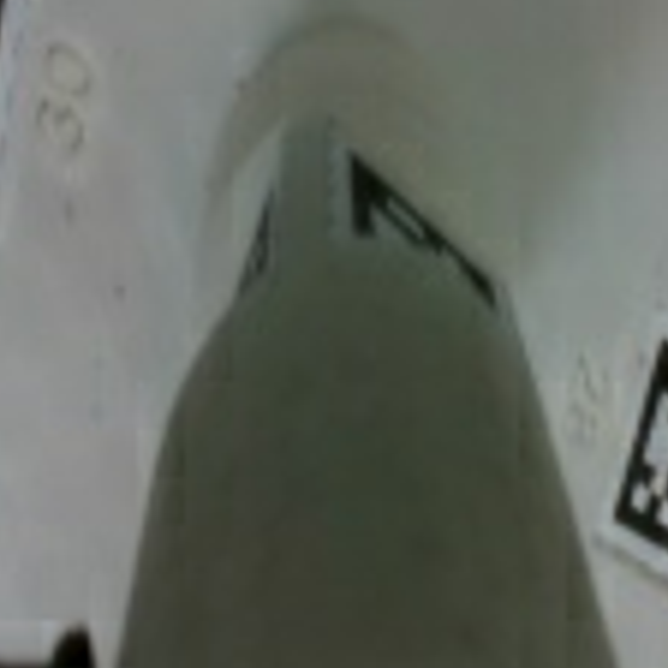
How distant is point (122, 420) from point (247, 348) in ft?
0.26

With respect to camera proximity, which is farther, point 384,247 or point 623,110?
point 623,110

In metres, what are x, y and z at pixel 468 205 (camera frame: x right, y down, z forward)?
(0.021, -0.011, 0.148)

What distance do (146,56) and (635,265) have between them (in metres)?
0.08

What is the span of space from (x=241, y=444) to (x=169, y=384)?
8.3 cm

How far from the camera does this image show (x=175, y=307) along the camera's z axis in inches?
5.94

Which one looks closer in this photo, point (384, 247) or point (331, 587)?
point (331, 587)

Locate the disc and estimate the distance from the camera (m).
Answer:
[116,319], 0.151 m

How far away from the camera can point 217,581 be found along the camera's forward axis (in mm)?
64

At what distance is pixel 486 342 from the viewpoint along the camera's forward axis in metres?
0.08

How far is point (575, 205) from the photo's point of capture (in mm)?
149

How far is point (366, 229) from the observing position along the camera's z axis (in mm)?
97

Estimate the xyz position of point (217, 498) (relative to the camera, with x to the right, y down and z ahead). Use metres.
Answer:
(-0.008, 0.007, 0.070)

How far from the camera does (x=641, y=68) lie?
0.14 metres

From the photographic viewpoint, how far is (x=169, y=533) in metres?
0.07

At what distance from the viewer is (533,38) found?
0.14m

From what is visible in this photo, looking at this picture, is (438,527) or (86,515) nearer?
(438,527)
